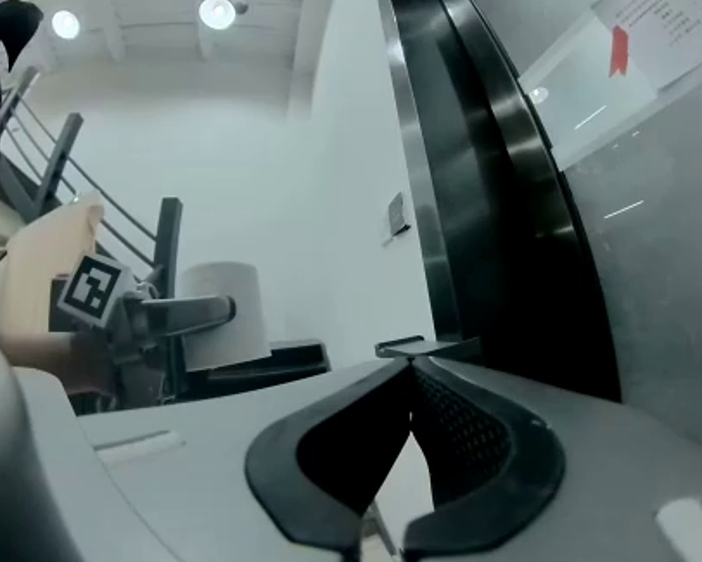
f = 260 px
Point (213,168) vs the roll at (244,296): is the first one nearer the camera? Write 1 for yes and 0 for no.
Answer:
0
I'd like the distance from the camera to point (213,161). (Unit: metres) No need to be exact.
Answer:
3.52 m
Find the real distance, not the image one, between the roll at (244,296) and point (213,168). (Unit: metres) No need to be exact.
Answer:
4.09 m
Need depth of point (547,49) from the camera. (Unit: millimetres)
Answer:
285 mm
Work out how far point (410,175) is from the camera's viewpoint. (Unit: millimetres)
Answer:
456 mm
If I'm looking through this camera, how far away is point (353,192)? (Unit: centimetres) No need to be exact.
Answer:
105 cm
